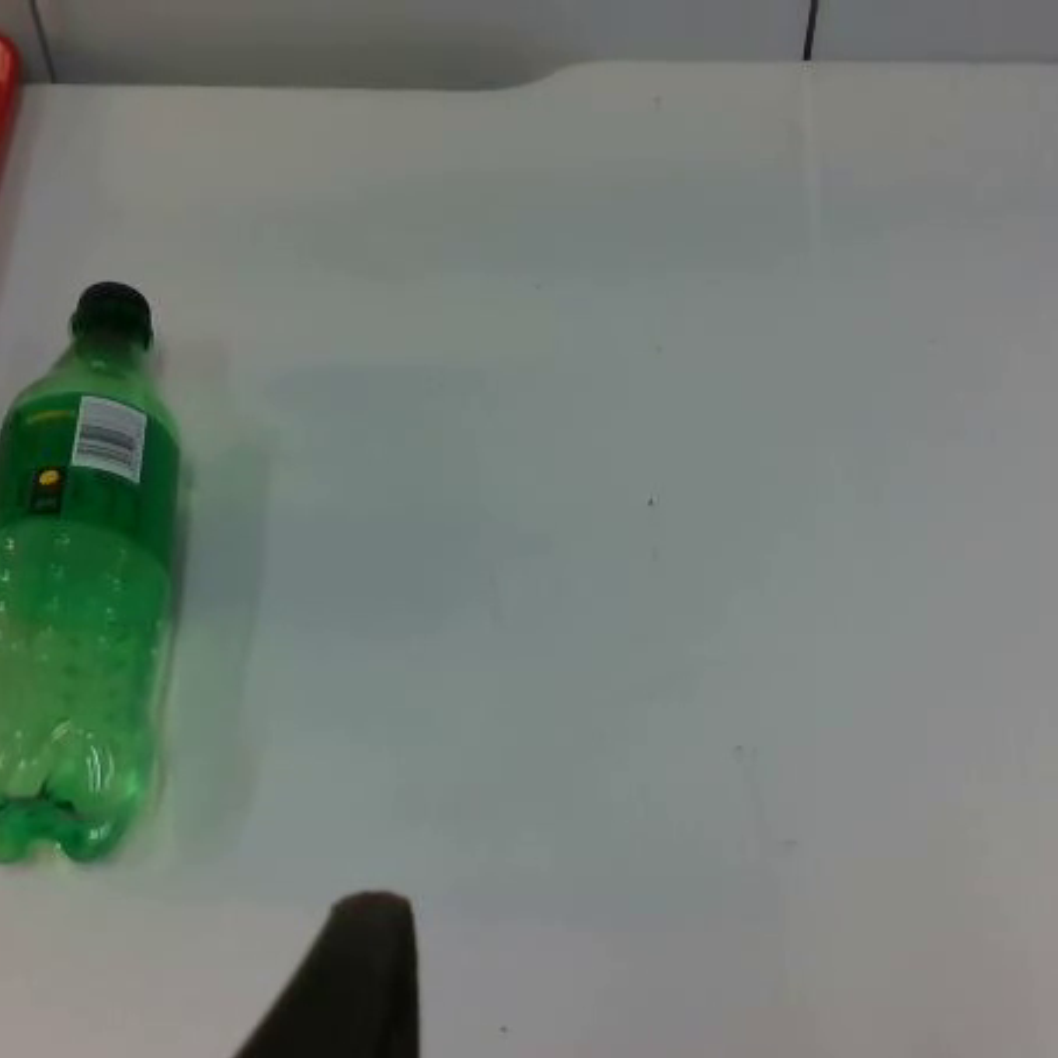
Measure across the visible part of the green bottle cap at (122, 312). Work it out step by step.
Physical size ~ 2.8 cm
Opposite edges: (77, 306), (149, 317)
Size in the image = sqrt((149 - 77)**2 + (317 - 306)**2) = 73 px
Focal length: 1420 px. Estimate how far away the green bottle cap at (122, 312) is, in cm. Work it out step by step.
Distance = focal length * physical size / size in the image = 1420 * 2.8 / 73 = 54.5 cm
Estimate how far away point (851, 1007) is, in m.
0.405
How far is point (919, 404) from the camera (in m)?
0.561
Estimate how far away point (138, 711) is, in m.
0.441
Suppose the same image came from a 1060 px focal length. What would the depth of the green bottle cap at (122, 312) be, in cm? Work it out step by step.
Distance = focal length * physical size / size in the image = 1060 * 2.8 / 73 = 40.7 cm
